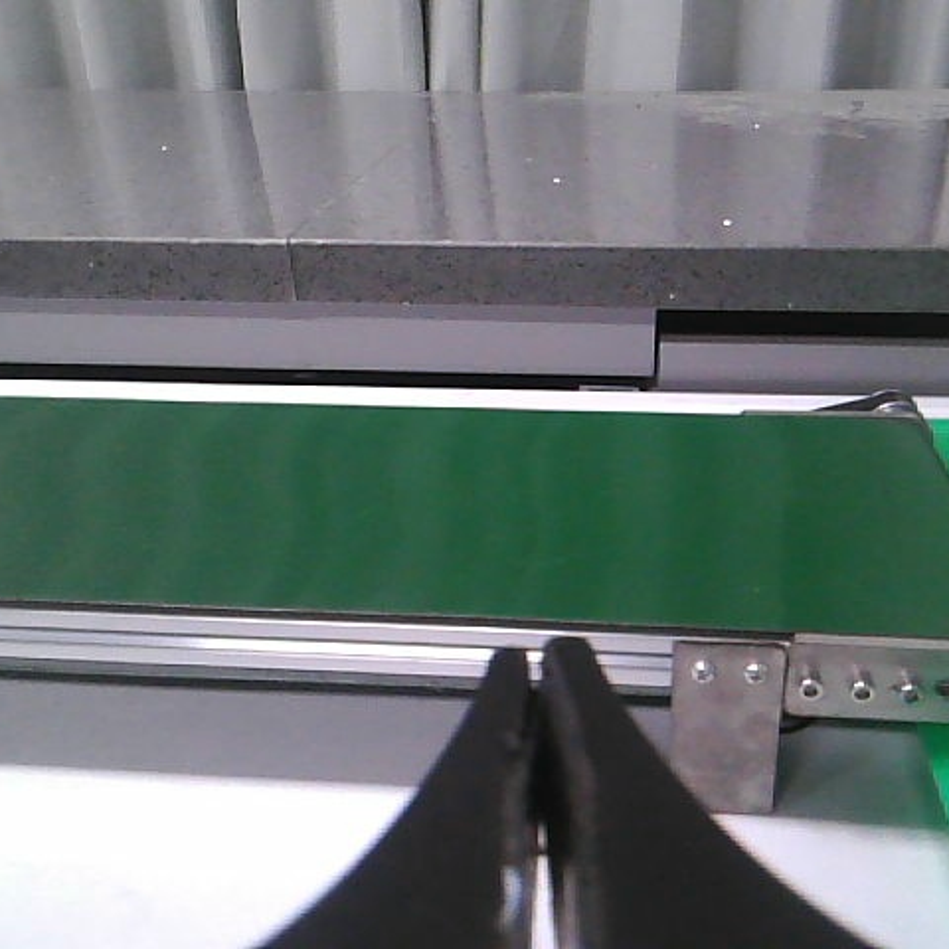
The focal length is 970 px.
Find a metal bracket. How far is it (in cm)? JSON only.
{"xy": [724, 687], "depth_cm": 29.8}
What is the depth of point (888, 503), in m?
0.357
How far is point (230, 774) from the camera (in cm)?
34.1
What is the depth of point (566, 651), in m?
0.111
